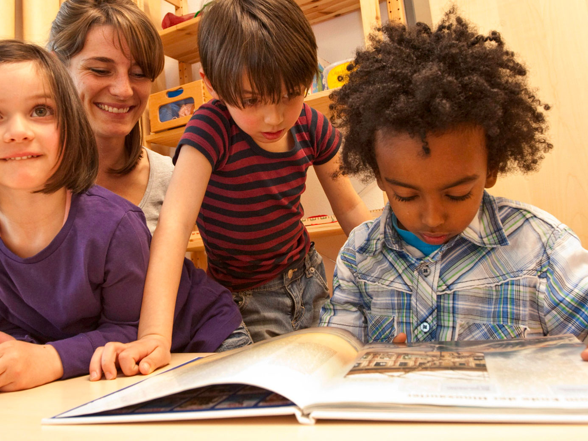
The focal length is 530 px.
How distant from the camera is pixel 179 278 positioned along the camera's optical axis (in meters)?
0.83

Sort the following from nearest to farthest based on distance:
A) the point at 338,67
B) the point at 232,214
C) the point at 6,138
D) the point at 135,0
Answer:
the point at 6,138
the point at 232,214
the point at 338,67
the point at 135,0

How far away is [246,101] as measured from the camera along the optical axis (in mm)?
898

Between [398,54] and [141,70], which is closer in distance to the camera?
[398,54]

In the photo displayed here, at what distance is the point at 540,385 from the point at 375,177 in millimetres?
560

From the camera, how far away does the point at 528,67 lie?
1053 mm

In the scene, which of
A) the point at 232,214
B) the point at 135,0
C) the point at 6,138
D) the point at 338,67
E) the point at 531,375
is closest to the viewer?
the point at 531,375

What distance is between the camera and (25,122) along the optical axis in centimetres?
72

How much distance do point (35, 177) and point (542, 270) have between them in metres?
0.73

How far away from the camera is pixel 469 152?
748mm

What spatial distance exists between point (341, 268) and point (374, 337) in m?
0.13

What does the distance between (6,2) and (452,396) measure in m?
1.85

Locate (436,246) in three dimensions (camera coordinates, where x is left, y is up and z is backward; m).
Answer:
(-0.24, -0.04, -0.91)

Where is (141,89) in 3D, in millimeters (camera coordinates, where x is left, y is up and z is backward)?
(351, 302, -1193)

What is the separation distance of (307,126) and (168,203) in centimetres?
39

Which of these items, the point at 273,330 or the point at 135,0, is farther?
the point at 135,0

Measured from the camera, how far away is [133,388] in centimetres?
45

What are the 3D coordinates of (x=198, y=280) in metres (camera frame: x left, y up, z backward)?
(0.18, -0.11, -0.98)

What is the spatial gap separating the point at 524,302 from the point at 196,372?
533 mm

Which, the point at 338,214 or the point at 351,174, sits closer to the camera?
the point at 351,174

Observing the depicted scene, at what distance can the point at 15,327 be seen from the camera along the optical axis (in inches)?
33.1

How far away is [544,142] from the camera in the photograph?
864 mm

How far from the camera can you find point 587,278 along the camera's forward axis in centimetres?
71
